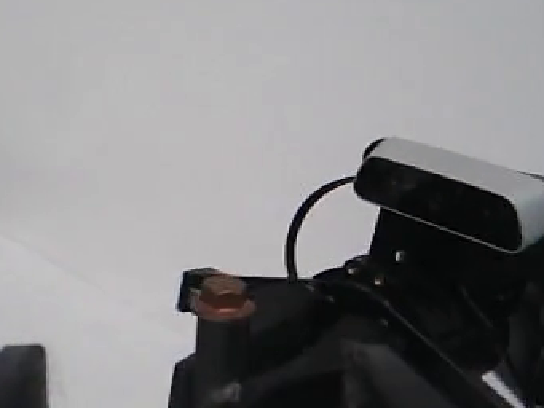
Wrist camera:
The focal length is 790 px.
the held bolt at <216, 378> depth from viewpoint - 0.257 m
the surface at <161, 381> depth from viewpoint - 0.724 m
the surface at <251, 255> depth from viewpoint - 0.806 m
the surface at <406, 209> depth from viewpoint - 0.317 m
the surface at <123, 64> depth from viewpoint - 0.795 m
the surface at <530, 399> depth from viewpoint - 0.358 m
